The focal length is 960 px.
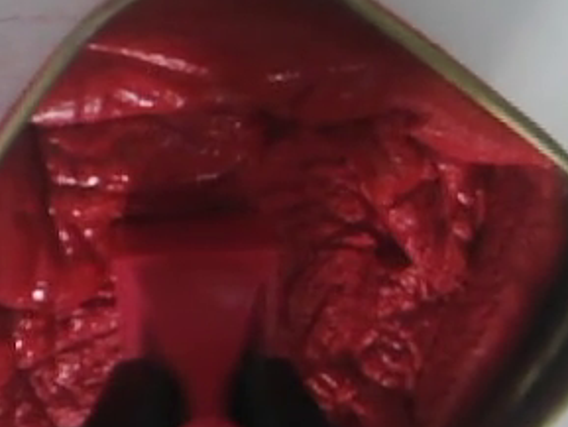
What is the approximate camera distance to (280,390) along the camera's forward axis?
10.7cm

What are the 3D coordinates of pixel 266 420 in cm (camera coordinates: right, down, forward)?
(-0.2, 2.1, 10.0)

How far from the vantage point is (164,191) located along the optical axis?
0.398ft

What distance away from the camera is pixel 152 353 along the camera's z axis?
10.5 cm

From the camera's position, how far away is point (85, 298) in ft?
0.403

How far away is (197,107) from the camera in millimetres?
121

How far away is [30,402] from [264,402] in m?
0.037

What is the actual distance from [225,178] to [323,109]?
1.6cm

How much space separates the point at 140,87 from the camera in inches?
4.74

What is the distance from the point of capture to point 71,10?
0.515 feet

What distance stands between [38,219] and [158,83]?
0.076 feet

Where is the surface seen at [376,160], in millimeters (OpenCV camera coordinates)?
(12, -7, 129)

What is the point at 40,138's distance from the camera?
0.121 metres

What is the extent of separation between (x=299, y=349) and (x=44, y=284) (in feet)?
0.113

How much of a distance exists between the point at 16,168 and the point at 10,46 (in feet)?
0.137

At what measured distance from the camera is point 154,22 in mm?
120

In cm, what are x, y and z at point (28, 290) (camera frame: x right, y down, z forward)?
(-3.3, 1.0, 12.3)

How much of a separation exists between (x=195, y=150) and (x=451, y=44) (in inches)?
2.95
